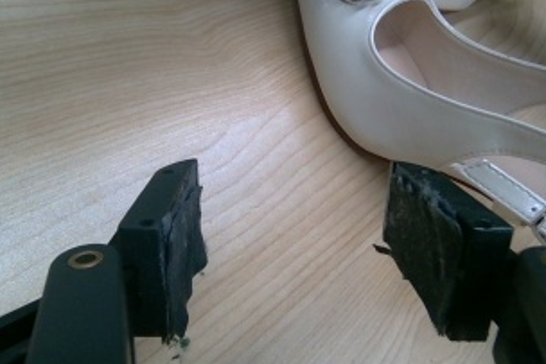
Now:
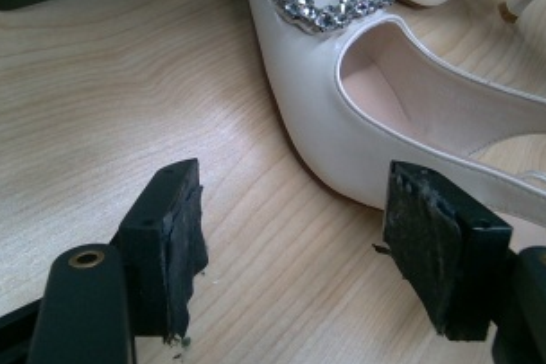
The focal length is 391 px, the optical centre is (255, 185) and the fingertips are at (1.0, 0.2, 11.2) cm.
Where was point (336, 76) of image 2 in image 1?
[370, 40]
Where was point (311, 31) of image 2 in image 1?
[350, 0]
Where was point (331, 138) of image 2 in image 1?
[362, 95]
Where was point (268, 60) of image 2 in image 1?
[308, 27]
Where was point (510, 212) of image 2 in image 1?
[522, 155]
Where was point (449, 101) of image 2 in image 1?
[471, 75]
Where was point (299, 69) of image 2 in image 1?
[336, 32]
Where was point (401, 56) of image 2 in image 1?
[427, 34]
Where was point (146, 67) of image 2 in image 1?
[200, 24]
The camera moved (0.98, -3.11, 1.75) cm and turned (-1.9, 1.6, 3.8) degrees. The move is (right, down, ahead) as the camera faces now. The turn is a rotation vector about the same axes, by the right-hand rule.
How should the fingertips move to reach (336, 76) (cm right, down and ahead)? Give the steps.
Same point in image 1: (370, 40)
Lens distortion: small
Without the rotation = (370, 40) rotated by (1.9, -1.6, -3.8) degrees = (349, 19)
Shift in y = 19 - 76 = -57 px
Pixels from centre = 19 - 185 = -166 px
Depth = (focal length * move down - pixels from centre * move ahead) / shift = (391 * (-3.11) - (-166) * 1.75) / (-57) = (-1216.01 - (-290.5)) / (-57) = -925.51 / (-57) = 16.2 cm
Right of the camera = (x - centre x) * depth / focal length = (336 - 255) * 16.2 / 391 = 3.4 cm
Down from the camera = (y - centre y) * depth / focal length = (76 - 185) * 16.2 / 391 = -4.5 cm
Offset = (right, down, depth) - fingertips = (3.4, -4.5, 16.2) - (1.0, 0.2, 11.2) = (2.4, -4.7, 5.0) cm
If I closed now, would that point be between the fingertips? no
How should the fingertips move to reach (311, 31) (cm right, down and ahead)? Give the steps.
Same point in image 1: (350, 0)
Lens distortion: small
Without the rotation = (350, 0) rotated by (1.9, -1.6, -3.8) degrees = (327, -21)
Shift in y = -21 - 31 = -52 px
Pixels from centre = -21 - 185 = -206 px
Depth = (focal length * move down - pixels from centre * move ahead) / shift = (391 * (-3.11) - (-206) * 1.75) / (-52) = (-1216.01 - (-360.5)) / (-52) = -855.51 / (-52) = 16.5 cm
Right of the camera = (x - centre x) * depth / focal length = (311 - 255) * 16.5 / 391 = 2.4 cm
Down from the camera = (y - centre y) * depth / focal length = (31 - 185) * 16.5 / 391 = -6.5 cm
Offset = (right, down, depth) - fingertips = (2.4, -6.5, 16.5) - (1.0, 0.2, 11.2) = (1.4, -6.7, 5.3) cm
If I closed now, would that point be between the fingertips? no
